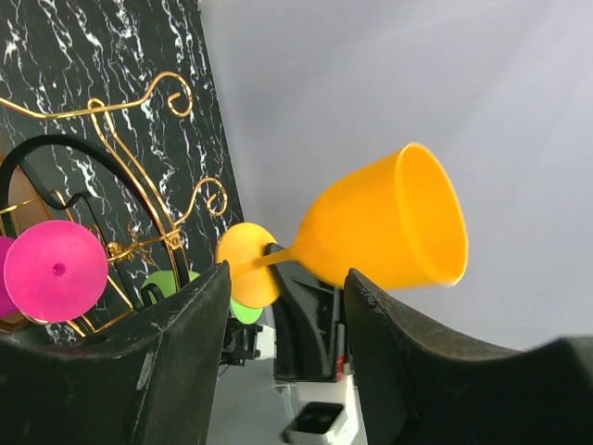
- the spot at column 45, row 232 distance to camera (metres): 0.259
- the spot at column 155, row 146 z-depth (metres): 0.706
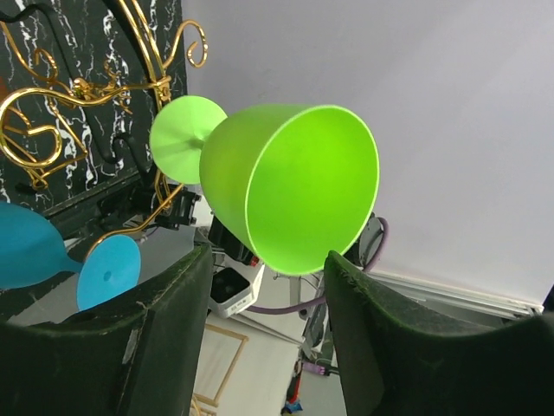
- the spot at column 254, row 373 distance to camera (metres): 2.724
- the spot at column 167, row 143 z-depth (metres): 0.271
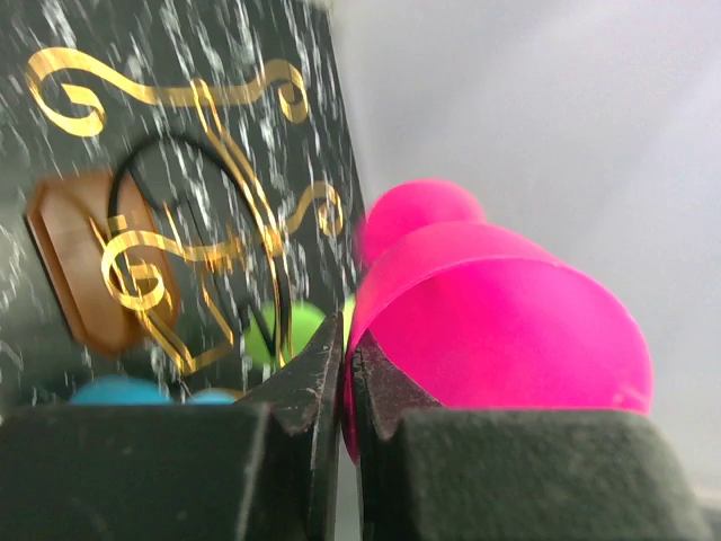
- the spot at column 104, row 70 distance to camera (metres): 0.558
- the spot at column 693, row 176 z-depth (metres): 0.624
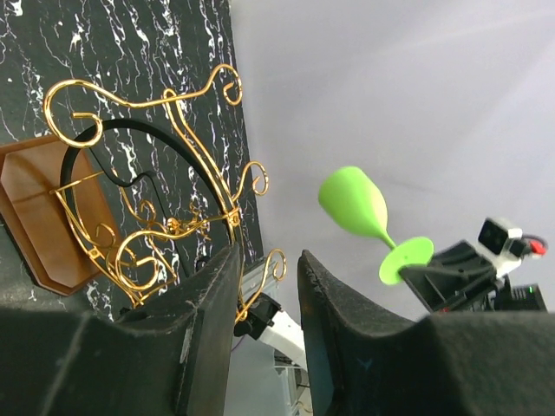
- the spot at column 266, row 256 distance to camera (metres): 1.005
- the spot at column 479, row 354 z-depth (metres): 0.031
